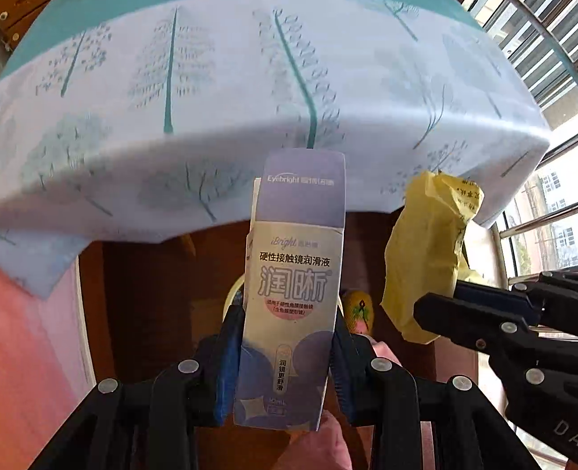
(1) Find the distance between the flattened carton @ (292, 293) and the camera. In meters, please.
Solution: ~0.100 m
(2) Quick one: the surface at (65, 187) or the surface at (290, 349), which is farther out from the camera?
Solution: The surface at (65, 187)
(3) What's the range from the camera to the tablecloth @ (225, 127) (meters)?
Solution: ~0.147 m
(4) ok so the surface at (72, 167) and the surface at (275, 447), which one is further away from the camera in this shot
Solution: The surface at (275, 447)
(5) Between the surface at (448, 105) and the surface at (370, 330), which is further from where the shot was taken?
Solution: The surface at (370, 330)
